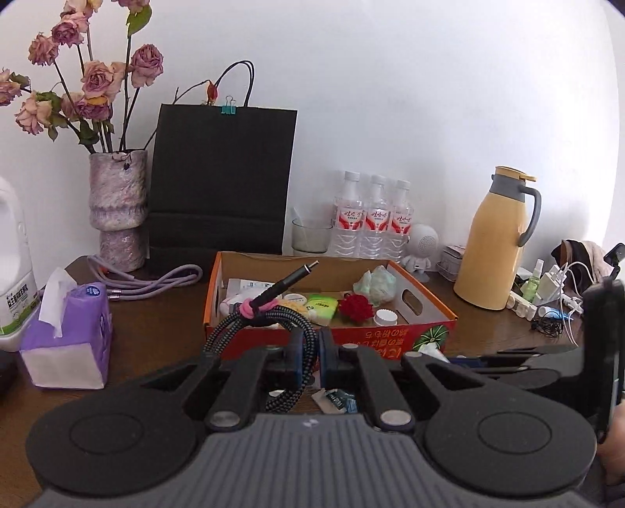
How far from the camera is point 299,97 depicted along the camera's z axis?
538mm

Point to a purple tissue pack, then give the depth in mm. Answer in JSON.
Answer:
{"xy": [74, 336], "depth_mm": 215}

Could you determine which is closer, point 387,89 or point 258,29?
point 258,29

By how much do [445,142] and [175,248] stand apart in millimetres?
660

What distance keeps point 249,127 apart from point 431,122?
0.44 meters

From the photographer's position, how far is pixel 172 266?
0.50 m

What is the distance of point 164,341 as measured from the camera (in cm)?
34.3

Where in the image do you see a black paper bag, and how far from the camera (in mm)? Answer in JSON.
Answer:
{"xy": [223, 188], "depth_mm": 478}

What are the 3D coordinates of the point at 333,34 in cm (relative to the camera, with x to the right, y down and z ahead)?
(4.7, -49.4, 49.4)

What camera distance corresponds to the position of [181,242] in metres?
0.49

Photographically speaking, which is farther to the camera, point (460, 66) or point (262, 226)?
point (460, 66)

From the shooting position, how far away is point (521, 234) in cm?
48.1

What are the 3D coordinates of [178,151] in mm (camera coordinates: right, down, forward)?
(-229, -190, 442)

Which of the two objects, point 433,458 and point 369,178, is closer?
point 433,458

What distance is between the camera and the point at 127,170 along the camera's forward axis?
0.43 meters

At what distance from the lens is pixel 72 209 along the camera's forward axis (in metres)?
0.51

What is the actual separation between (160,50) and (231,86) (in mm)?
196

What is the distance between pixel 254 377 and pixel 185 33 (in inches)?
26.46

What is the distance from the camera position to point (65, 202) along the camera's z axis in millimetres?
493

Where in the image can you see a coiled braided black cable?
[269, 312]

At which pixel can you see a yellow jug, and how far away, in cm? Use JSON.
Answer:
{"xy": [495, 242], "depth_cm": 52.2}
